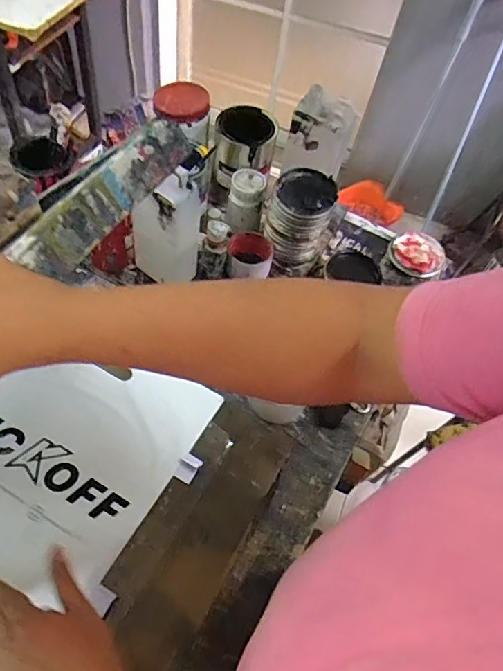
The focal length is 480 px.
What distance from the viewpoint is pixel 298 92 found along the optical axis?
240.5cm

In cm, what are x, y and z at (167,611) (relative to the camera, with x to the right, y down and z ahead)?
(-10.8, 35.8, 58.4)

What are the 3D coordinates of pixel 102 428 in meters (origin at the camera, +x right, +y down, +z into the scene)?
(-0.223, 0.140, 0.695)

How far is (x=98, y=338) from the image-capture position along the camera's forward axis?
11.34 inches

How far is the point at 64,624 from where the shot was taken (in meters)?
0.42

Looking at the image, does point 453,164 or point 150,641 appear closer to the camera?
point 150,641

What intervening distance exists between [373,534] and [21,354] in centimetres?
24.8

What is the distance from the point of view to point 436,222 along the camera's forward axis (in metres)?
2.33

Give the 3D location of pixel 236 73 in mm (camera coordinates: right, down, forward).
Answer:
(-83, -1200, 2387)

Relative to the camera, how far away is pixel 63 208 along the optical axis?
1.153 feet

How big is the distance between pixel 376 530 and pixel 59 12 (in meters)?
1.81

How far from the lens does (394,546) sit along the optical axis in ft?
0.95

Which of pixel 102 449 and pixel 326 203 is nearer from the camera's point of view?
pixel 102 449

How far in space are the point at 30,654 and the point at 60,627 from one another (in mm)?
36

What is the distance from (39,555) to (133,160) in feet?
1.65

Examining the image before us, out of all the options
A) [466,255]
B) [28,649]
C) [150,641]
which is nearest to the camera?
[28,649]

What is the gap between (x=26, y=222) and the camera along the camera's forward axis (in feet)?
1.15

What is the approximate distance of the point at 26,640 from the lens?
387 mm

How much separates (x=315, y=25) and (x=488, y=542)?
7.406 feet

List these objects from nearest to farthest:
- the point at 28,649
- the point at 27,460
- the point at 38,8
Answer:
1. the point at 28,649
2. the point at 27,460
3. the point at 38,8

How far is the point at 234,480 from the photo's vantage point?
0.69 m

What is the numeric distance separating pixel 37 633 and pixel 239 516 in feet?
1.06

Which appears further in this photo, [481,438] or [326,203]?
[326,203]
